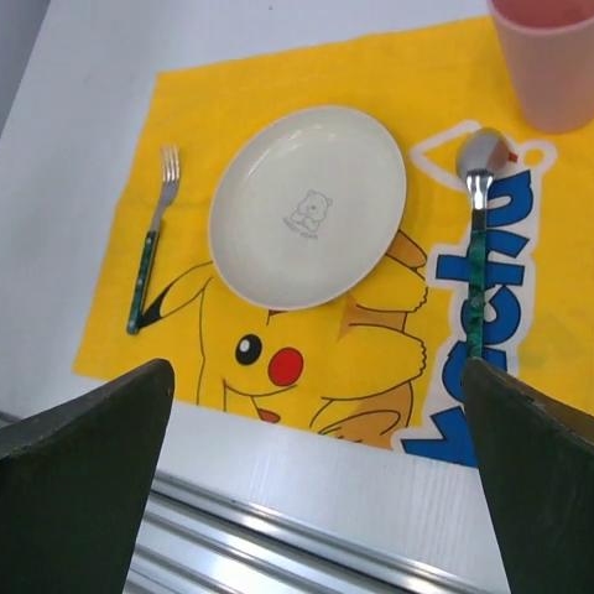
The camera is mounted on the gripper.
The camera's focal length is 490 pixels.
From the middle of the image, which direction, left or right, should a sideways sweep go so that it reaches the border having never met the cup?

left

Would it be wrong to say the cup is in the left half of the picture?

yes

